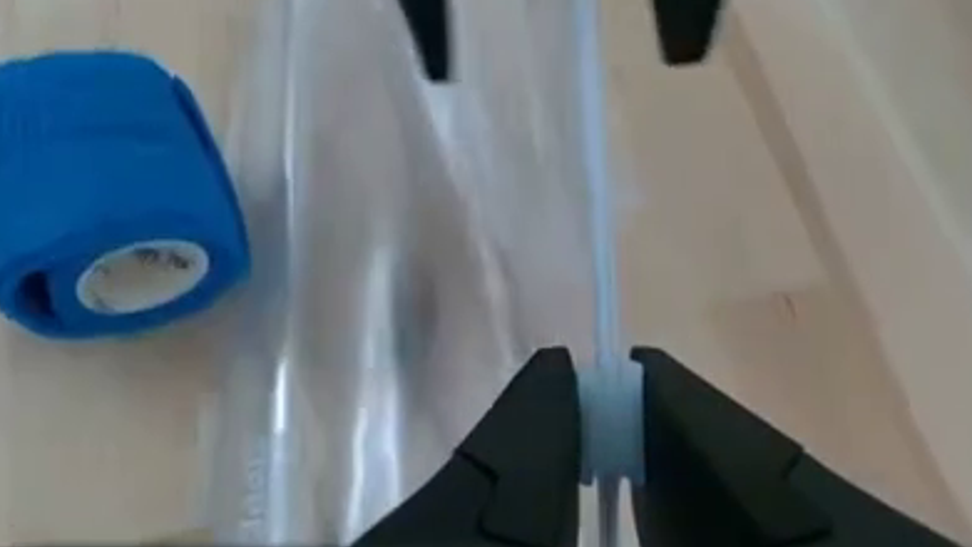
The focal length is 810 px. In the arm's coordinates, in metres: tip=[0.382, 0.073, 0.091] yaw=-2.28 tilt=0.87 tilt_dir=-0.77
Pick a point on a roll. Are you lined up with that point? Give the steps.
Roll: pixel (115, 247)
Where the gripper would land if lowered vertically: (542, 533)
Offset right in the picture ≈ -0.095 m
Offset up in the picture ≈ 0.048 m
Picture right, in the arm's axes = (cos(yaw), sin(yaw)) = (cos(-2.28), sin(-2.28)) = (-0.651, -0.759)
Picture up, in the arm's axes = (-sin(yaw), cos(yaw)) = (0.759, -0.651)
Move = offset right · picture right + offset up · picture up = -0.095 · (-0.651, -0.759) + 0.048 · (0.759, -0.651) = (0.098, 0.041) m
Goal = tip + move = (0.382, 0.073) + (0.098, 0.041) = (0.480, 0.114) m
Length of the move = √(0.098² + 0.041²) = 0.106 m
Lined up (within 0.02 m)? 0.106 ≥ 0.02, so no
